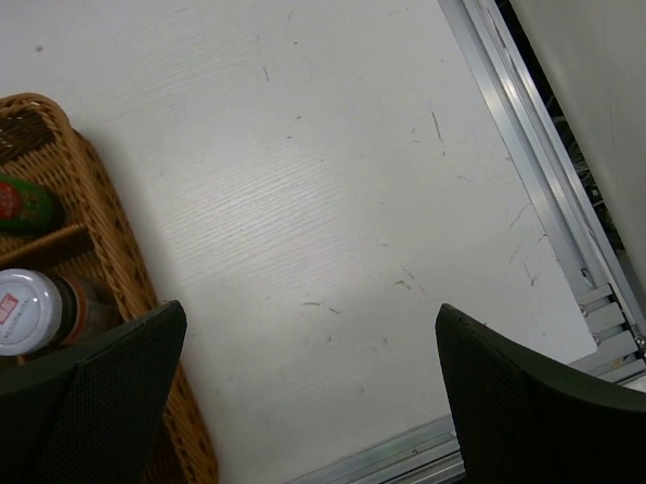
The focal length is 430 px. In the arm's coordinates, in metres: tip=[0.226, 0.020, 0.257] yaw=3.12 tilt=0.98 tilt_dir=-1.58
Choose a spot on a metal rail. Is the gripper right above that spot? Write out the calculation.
Metal rail: pixel (543, 184)
Where the gripper would land: (326, 309)
Error right in the picture ≈ 0.209 m
Error up in the picture ≈ 0.122 m
Picture right, in the arm's axes = (cos(yaw), sin(yaw)) = (cos(3.12), sin(3.12)) = (-1.000, 0.022)
Picture up, in the arm's axes = (-sin(yaw), cos(yaw)) = (-0.022, -1.000)
Move = error right × picture right + error up × picture up = 0.209 × (-1.000, 0.022) + 0.122 × (-0.022, -1.000) = (-0.212, -0.117) m
Target = tip + move = (0.226, 0.020) + (-0.212, -0.117) = (0.014, -0.097) m
Distance to move = √((-0.212)² + (-0.117)²) = 0.242 m
Lined up (within 0.02 m)? 0.242 ≥ 0.02, so no
